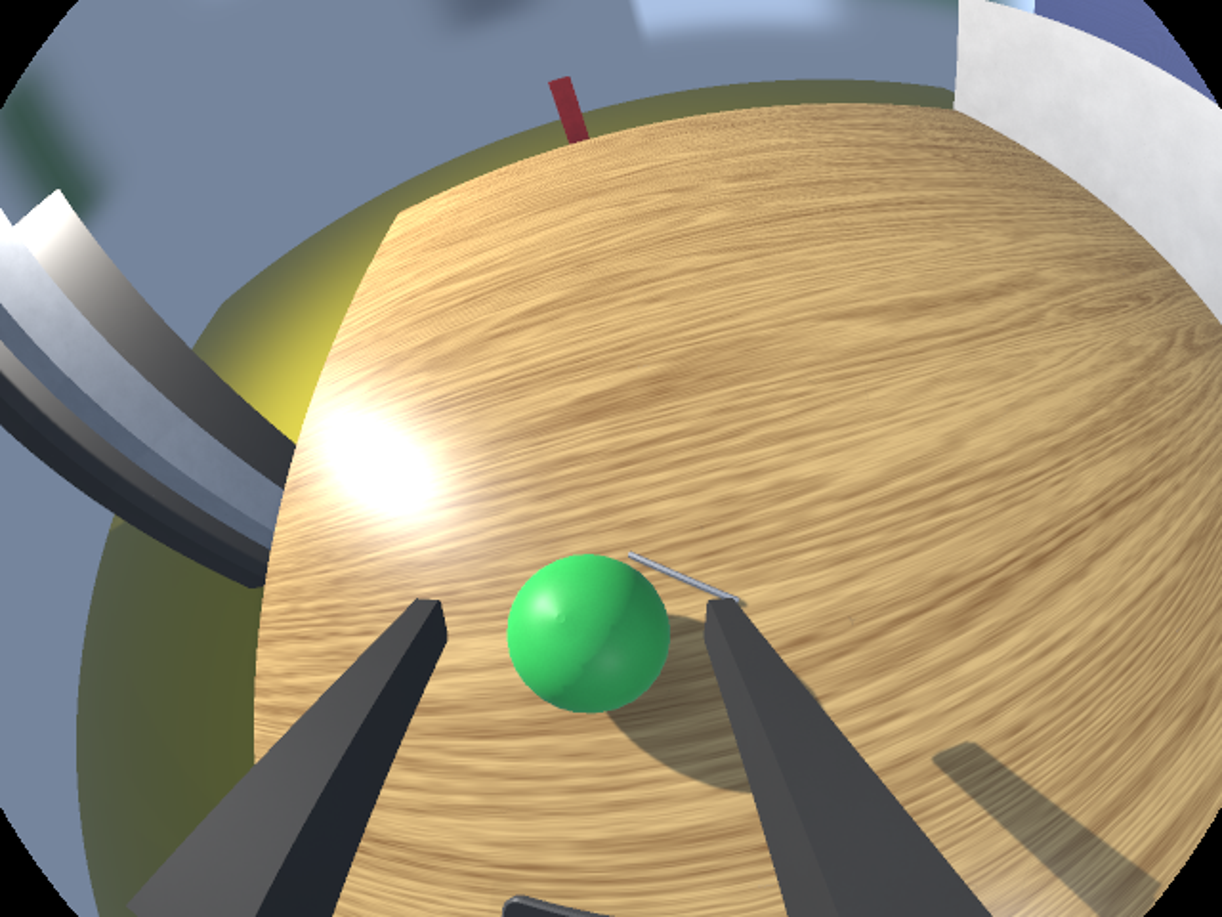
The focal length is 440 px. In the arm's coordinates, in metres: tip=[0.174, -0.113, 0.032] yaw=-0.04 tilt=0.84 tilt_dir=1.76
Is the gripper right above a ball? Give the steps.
Ball: at (589, 633)
Where the gripper would land, going straight down: (592, 634)
Gap right in the image ≈ -0.001 m
Gap up in the image ≈ 0.000 m
Image right, in the arm's axes = (cos(yaw), sin(yaw)) = (cos(-0.04), sin(-0.04)) = (0.999, -0.040)
Image up, in the arm's axes = (-sin(yaw), cos(yaw)) = (0.040, 0.999)
Move = gap right × image right + gap up × image up = -0.001 × (0.999, -0.040) + 0.000 × (0.040, 0.999) = (-0.001, 0.000) m
Goal = tip + move = (0.174, -0.113) + (-0.001, 0.000) = (0.173, -0.113) m
Distance to move = √((-0.001)² + 0.000²) = 0.001 m
Lined up (within 0.02 m)? 0.001 < 0.02, so yes
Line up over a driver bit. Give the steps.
Driver bit: at (682, 577)
Where the gripper would land, going straight down: (592, 634)
Gap right in the image ≈ 0.028 m
Gap up in the image ≈ 0.035 m
Image right, in the arm's axes = (cos(yaw), sin(yaw)) = (cos(-0.04), sin(-0.04)) = (0.999, -0.040)
Image up, in the arm's axes = (-sin(yaw), cos(yaw)) = (0.040, 0.999)
Move = gap right × image right + gap up × image up = 0.028 × (0.999, -0.040) + 0.035 × (0.040, 0.999) = (0.029, 0.034) m
Goal = tip + move = (0.174, -0.113) + (0.029, 0.034) = (0.203, -0.079) m
Distance to move = √(0.029² + 0.034²) = 0.045 m
Already lined up (within 0.02 m)? 0.045 ≥ 0.02, so no
